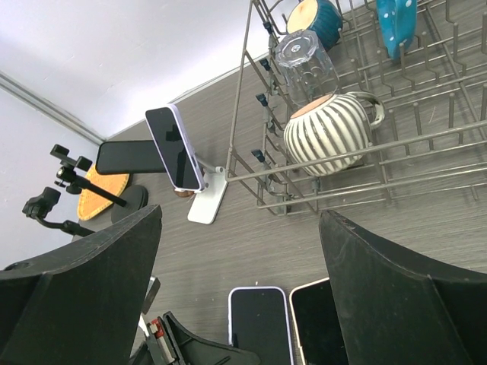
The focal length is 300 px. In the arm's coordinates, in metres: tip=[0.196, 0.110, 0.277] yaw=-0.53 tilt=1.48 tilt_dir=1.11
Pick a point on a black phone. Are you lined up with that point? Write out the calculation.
Black phone: at (257, 308)
Going straight down, the gripper lands at: (374, 307)
Error right in the image ≈ -0.145 m
Error up in the image ≈ 0.011 m
Image right, in the arm's axes = (cos(yaw), sin(yaw)) = (cos(-0.53), sin(-0.53)) = (0.863, -0.506)
Image up, in the arm's axes = (-sin(yaw), cos(yaw)) = (0.506, 0.863)
Move = error right · image right + error up · image up = -0.145 · (0.863, -0.506) + 0.011 · (0.506, 0.863) = (-0.120, 0.083) m
Goal = tip + move = (0.196, 0.110) + (-0.120, 0.083) = (0.076, 0.193) m
Distance to move = √((-0.120)² + 0.083²) = 0.146 m
Lined up (within 0.02 m)? 0.146 ≥ 0.02, so no
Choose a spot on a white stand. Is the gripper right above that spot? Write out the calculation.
White stand: at (205, 207)
Going straight down, the gripper lands at: (374, 307)
Error right in the image ≈ -0.255 m
Error up in the image ≈ 0.197 m
Image right, in the arm's axes = (cos(yaw), sin(yaw)) = (cos(-0.53), sin(-0.53)) = (0.863, -0.506)
Image up, in the arm's axes = (-sin(yaw), cos(yaw)) = (0.506, 0.863)
Move = error right · image right + error up · image up = -0.255 · (0.863, -0.506) + 0.197 · (0.506, 0.863) = (-0.120, 0.299) m
Goal = tip + move = (0.196, 0.110) + (-0.120, 0.299) = (0.076, 0.409) m
Distance to move = √((-0.120)² + 0.299²) = 0.322 m
Lined up (within 0.02 m)? 0.322 ≥ 0.02, so no
